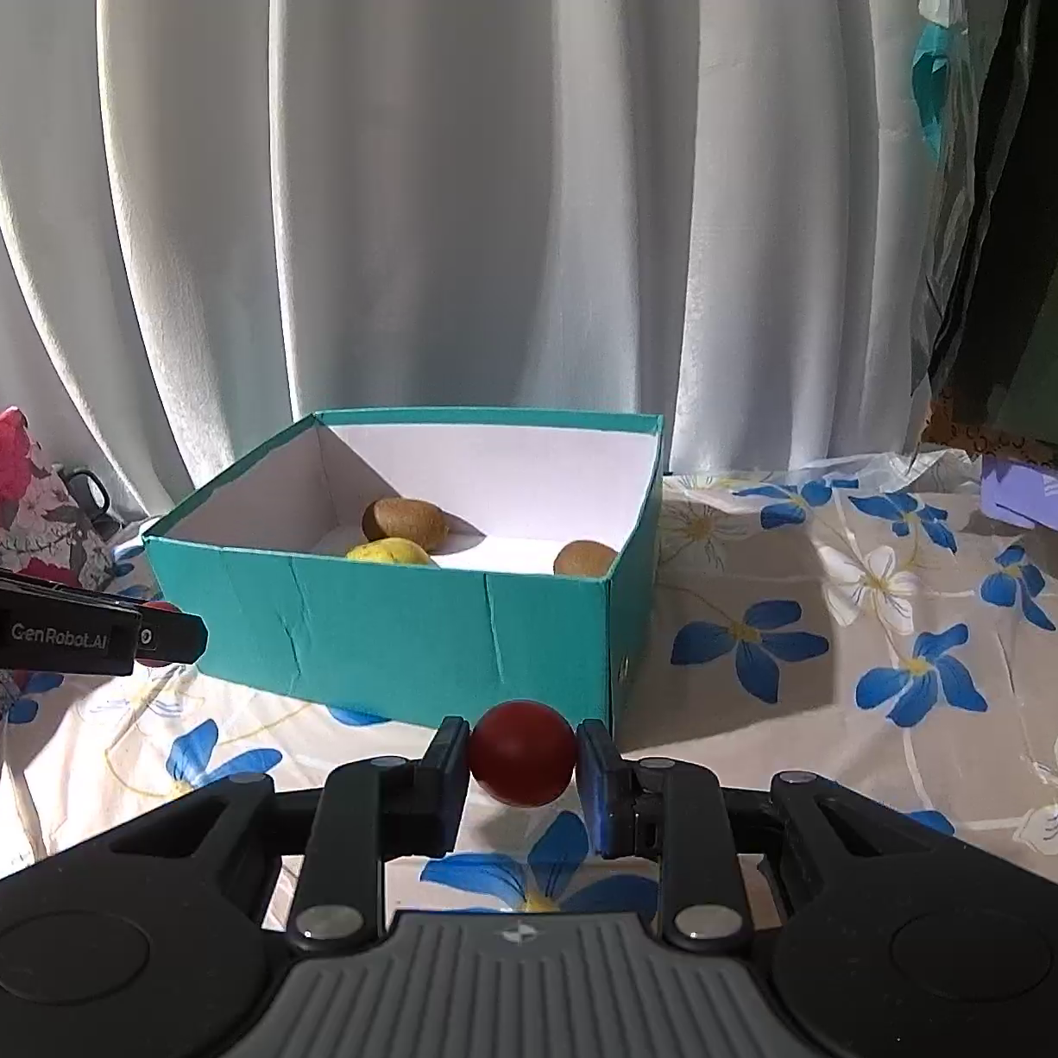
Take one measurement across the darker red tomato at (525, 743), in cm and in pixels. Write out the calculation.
True span ≈ 2.3 cm
Edge pixels: (505, 804), (539, 703)
Span in pixels = √((539 − 505)² + (804 − 703)²) = 107 px
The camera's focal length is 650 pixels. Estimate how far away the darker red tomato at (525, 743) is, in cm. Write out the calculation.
Distance = focal length × true span / span in pixels = 650 × 2.3 / 107 = 14.0 cm
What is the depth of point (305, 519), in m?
0.516
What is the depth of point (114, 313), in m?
0.503
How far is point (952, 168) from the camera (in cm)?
27.4
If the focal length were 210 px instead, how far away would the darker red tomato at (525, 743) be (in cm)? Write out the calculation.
Distance = focal length × true span / span in pixels = 210 × 2.3 / 107 = 4.5 cm
